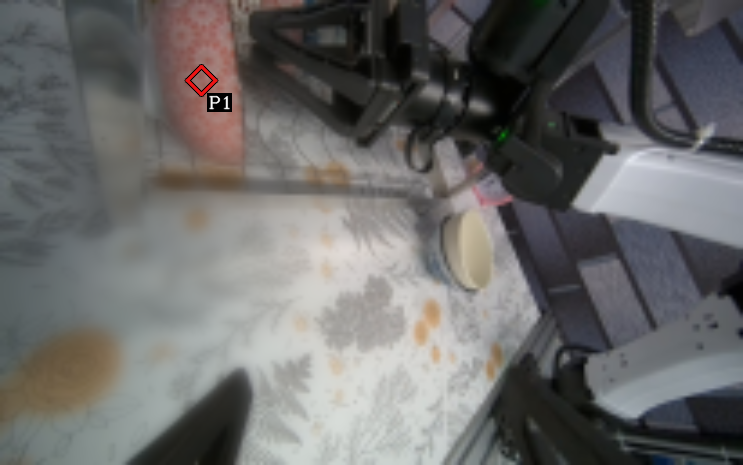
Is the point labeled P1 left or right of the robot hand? left
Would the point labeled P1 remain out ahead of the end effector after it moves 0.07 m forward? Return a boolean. true
